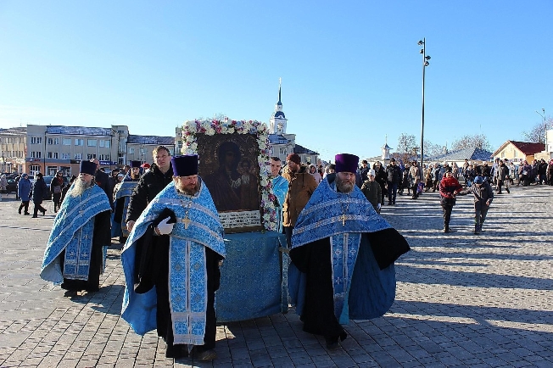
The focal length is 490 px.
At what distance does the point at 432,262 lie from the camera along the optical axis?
9555 millimetres

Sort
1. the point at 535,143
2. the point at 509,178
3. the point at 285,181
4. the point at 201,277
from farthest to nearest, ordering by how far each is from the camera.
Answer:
the point at 535,143
the point at 509,178
the point at 285,181
the point at 201,277

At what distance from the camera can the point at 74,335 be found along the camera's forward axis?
5.33 metres

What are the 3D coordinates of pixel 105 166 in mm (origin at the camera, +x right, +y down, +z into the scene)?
(-25598, -2604, 73875)

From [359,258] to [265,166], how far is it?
1677 millimetres

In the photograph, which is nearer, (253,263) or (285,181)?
(253,263)

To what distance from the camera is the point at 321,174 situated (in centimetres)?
1880

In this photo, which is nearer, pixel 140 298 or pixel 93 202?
pixel 140 298

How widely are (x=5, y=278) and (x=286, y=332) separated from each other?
5170mm

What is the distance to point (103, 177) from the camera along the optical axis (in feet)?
32.9

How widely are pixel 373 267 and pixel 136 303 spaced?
8.16 ft

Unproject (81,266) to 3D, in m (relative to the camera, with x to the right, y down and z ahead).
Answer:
(-2.77, 1.18, 7.02)

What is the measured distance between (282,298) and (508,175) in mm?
25768

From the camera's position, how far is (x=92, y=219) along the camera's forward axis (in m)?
7.21

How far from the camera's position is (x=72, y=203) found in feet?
23.4

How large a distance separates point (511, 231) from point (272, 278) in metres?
10.6

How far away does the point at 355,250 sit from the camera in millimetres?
5195

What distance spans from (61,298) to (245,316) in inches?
117

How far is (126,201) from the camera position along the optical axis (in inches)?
446

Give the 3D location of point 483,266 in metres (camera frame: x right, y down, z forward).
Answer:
(3.85, 1.54, 9.20)

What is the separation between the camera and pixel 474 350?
4.87m

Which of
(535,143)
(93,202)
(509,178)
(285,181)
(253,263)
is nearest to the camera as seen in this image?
(253,263)

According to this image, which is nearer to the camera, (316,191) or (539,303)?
(316,191)
